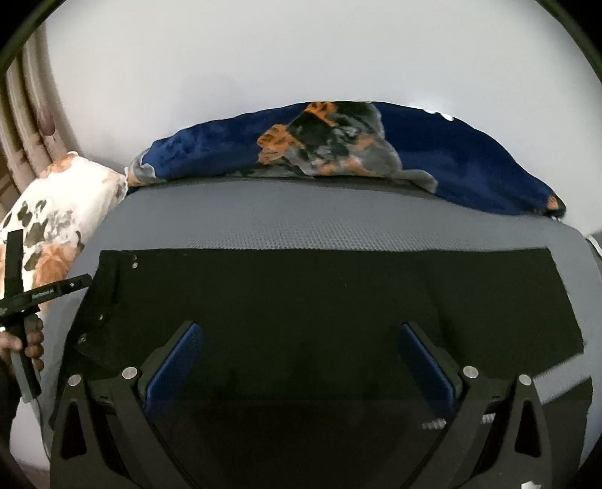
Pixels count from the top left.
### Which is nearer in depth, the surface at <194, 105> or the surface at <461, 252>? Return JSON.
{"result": "surface at <461, 252>"}

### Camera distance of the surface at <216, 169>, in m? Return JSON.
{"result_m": 0.392}

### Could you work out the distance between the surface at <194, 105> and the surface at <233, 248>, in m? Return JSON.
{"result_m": 0.354}

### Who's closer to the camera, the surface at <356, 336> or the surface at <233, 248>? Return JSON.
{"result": "surface at <356, 336>"}

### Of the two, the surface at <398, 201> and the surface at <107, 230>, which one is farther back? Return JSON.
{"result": "surface at <107, 230>"}

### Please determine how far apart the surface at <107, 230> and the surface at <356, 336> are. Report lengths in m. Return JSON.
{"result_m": 0.536}

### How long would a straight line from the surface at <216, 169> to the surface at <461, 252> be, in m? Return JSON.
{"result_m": 0.421}

